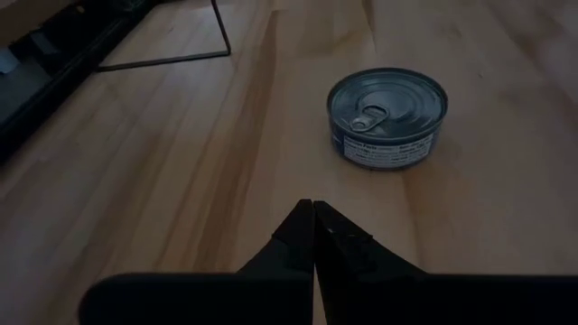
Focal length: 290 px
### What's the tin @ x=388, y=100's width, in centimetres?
7.5

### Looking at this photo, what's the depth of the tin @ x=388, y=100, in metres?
0.214

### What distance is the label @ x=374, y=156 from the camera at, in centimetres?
20.4

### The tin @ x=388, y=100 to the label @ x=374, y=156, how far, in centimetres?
4.4

